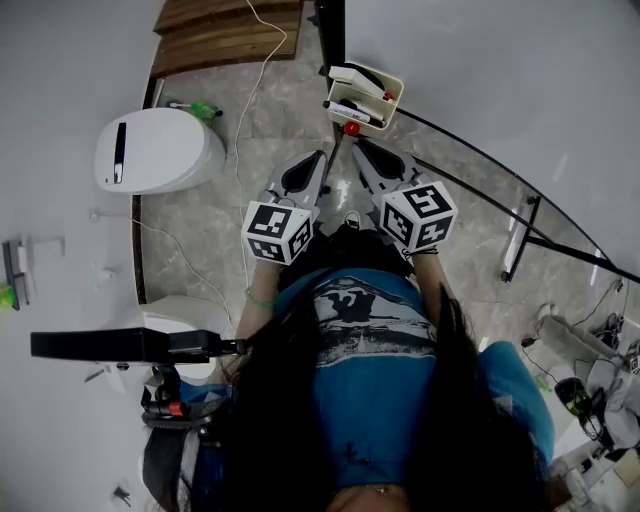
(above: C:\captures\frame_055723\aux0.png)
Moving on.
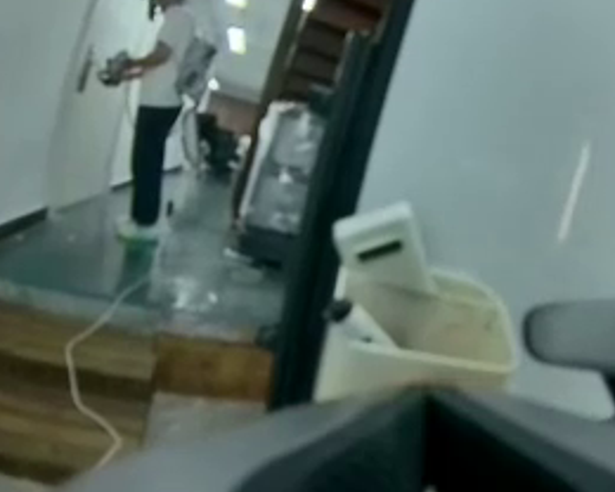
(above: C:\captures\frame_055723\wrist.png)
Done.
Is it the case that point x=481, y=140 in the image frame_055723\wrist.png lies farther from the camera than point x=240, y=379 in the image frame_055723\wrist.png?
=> no
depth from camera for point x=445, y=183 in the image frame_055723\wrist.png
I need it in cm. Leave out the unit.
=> 27.0
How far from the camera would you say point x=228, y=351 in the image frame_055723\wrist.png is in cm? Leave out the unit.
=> 146.2
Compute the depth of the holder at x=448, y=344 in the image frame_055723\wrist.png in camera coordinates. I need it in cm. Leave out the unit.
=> 24.3
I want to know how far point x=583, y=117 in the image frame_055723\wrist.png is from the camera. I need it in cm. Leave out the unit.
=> 23.9
